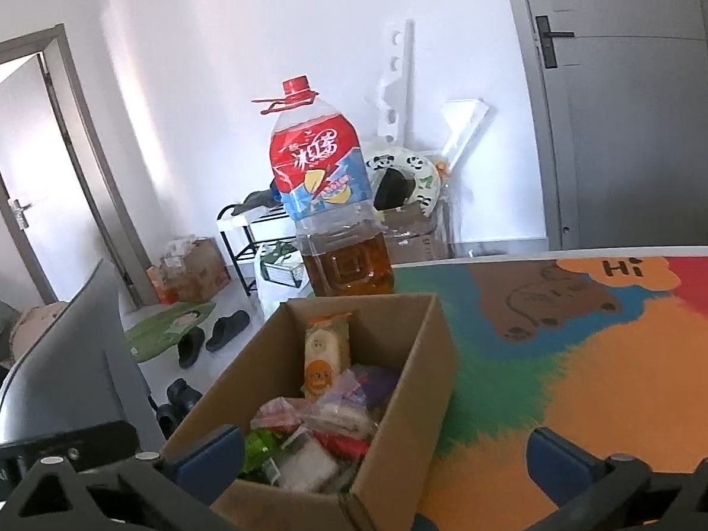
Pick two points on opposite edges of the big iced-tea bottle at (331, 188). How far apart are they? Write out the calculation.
Actual size ~ 10.4 cm
Endpoints: (283, 202), (367, 178)
Size in pixels = sqrt((367 - 283)**2 + (202 - 178)**2) = 87 px
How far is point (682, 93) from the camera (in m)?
1.38
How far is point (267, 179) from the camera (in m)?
2.25
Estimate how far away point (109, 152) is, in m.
2.25
